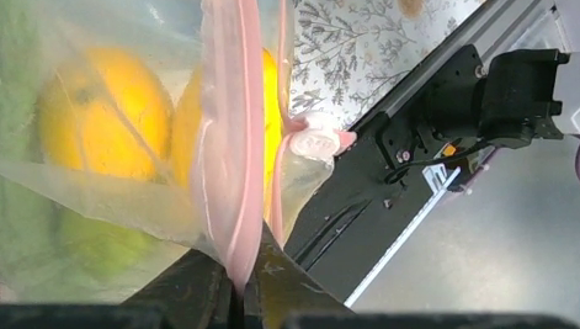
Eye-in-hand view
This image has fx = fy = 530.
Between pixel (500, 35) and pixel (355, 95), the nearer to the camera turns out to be pixel (355, 95).
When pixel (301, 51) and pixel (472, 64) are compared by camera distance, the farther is pixel (472, 64).
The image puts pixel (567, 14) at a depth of 0.797 m.
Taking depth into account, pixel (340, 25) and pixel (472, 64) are 0.199 m apart.
